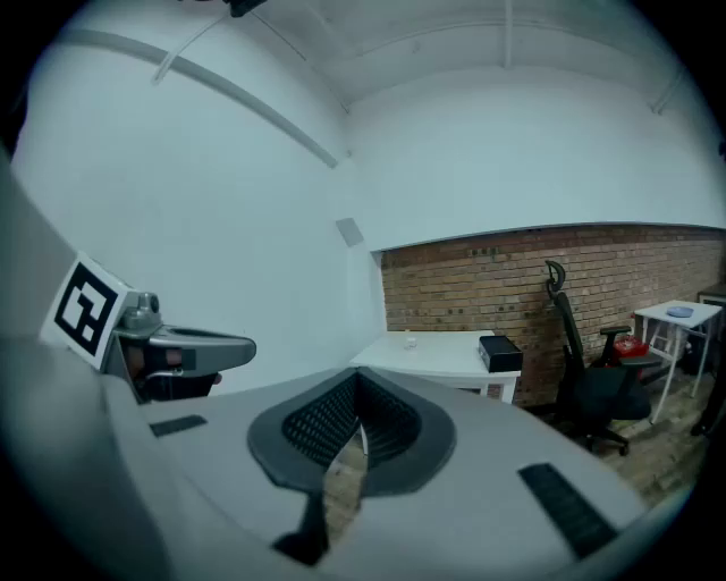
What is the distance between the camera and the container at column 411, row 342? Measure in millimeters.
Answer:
About 910 millimeters.
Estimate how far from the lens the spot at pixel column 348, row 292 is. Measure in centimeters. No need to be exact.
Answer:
About 128 centimeters.
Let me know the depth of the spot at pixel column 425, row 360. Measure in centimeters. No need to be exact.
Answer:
About 79 centimeters.
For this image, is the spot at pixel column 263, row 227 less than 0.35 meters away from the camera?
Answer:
No.
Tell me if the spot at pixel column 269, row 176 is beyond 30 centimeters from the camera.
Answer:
Yes.
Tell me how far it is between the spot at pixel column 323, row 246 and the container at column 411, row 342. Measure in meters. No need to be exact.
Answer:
About 0.79 meters.
